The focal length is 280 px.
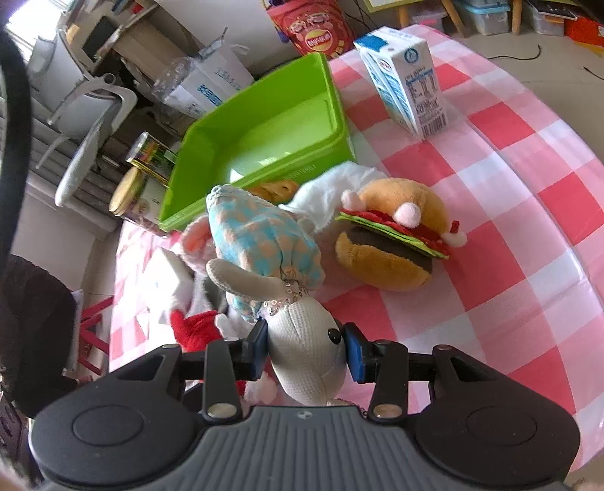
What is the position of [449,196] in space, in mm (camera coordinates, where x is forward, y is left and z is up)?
(214, -125, 57)

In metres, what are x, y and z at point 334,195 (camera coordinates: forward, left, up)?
(0.219, -0.024, 0.054)

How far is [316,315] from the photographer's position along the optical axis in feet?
0.39

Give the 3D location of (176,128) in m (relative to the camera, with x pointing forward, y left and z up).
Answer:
(1.239, 0.661, 0.697)

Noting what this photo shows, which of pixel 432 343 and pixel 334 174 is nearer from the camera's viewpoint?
pixel 432 343

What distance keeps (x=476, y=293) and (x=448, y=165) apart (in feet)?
0.40

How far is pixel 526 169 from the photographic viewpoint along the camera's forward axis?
181 mm

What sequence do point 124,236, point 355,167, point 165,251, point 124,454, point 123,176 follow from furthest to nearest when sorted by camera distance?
point 123,176, point 124,236, point 165,251, point 355,167, point 124,454

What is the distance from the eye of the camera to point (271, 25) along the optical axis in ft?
3.02

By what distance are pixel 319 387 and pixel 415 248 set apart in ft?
0.32

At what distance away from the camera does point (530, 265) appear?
0.16m

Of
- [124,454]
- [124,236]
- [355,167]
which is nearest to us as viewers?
[124,454]

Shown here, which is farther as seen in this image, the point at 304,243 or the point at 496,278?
the point at 496,278

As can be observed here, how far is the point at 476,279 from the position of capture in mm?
181

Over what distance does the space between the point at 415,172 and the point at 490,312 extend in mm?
143

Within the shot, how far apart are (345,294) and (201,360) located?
0.16 m

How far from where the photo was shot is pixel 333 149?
0.734ft

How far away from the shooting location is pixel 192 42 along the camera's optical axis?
1.02m

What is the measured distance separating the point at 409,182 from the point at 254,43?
1321 millimetres

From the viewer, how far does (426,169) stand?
23.5cm

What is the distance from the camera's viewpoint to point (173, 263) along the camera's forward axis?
34.7 centimetres

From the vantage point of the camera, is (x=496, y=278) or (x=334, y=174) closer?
(x=496, y=278)

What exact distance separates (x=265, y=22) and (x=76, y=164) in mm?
996
